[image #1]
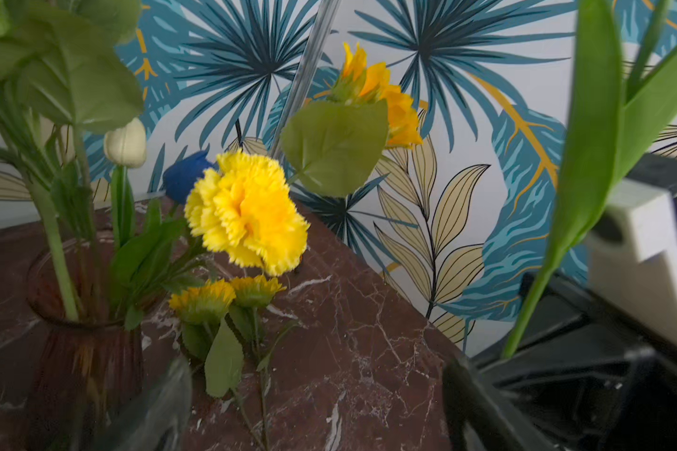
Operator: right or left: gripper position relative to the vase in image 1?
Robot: Right.
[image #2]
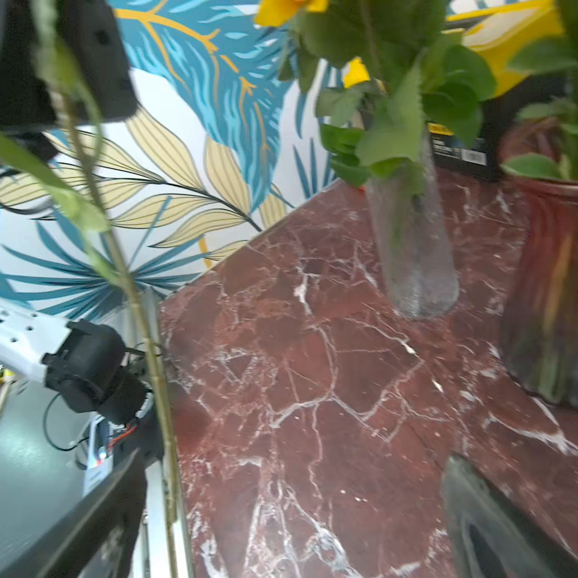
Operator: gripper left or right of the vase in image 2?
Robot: Left.
